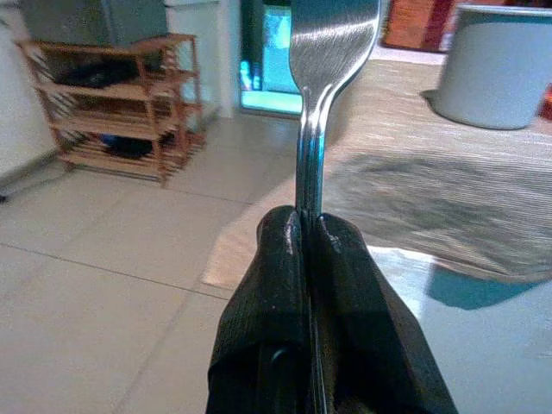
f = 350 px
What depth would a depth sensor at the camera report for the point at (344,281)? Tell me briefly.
From where the picture was taken, the point at (344,281) is about 6.8 cm away.
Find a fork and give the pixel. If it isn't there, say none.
(322,87)
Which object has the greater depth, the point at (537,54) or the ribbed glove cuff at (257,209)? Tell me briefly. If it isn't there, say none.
none
